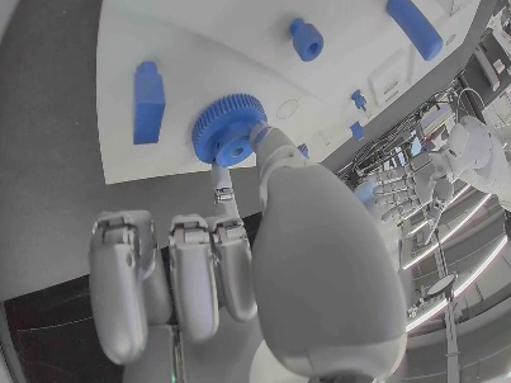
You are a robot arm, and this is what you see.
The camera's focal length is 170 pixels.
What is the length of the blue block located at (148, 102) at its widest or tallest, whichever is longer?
0.032 m
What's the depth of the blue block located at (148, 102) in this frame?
0.052 m
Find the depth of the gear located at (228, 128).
0.112 m
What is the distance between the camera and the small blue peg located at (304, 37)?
0.062 m
